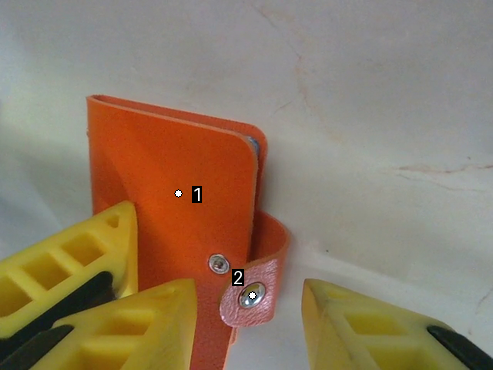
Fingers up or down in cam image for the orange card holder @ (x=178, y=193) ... Up.
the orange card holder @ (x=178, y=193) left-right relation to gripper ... Left.
